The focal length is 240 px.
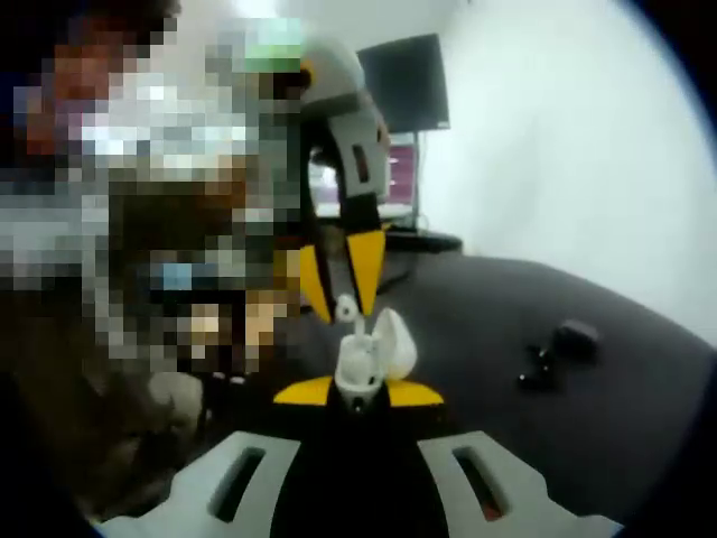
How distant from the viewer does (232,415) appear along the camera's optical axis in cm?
10.6

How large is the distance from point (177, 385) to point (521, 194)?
990 mm

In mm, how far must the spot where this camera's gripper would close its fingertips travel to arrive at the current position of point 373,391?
34

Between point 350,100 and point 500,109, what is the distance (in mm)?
951

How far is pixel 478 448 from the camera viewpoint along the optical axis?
0.153 ft

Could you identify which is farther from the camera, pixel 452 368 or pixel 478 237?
pixel 478 237

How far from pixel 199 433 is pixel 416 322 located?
0.704ft

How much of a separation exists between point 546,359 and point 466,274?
0.323 meters

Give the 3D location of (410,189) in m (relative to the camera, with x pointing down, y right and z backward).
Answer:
(-0.243, 0.156, -0.681)

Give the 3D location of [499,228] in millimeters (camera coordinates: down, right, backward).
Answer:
(-175, 585, -858)

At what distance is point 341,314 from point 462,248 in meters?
1.195

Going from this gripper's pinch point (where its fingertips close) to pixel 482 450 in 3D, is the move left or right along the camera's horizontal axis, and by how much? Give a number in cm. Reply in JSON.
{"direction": "right", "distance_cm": 2.4}

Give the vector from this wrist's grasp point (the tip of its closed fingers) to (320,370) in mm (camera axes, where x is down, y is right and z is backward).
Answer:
(17, -39, -30)

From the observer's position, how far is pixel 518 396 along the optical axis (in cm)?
11.3

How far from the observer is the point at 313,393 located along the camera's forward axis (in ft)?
0.287

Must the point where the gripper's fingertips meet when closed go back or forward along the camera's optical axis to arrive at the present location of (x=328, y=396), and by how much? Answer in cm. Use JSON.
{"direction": "back", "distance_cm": 3.7}

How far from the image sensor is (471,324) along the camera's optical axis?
8.93 inches

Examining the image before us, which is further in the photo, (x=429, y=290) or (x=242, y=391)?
(x=429, y=290)

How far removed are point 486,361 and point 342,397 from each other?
0.127 m

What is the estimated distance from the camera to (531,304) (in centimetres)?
27.6

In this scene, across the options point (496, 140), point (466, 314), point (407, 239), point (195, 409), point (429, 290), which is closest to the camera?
point (195, 409)

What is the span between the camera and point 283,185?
0.430 ft

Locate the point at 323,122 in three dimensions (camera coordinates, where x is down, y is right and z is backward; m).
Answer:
(-0.091, -0.022, -0.125)

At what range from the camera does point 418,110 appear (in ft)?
1.818

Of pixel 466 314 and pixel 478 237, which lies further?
pixel 478 237

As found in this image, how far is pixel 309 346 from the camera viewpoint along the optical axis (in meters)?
0.190

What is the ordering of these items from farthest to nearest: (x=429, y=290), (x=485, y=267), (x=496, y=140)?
(x=496, y=140) → (x=485, y=267) → (x=429, y=290)
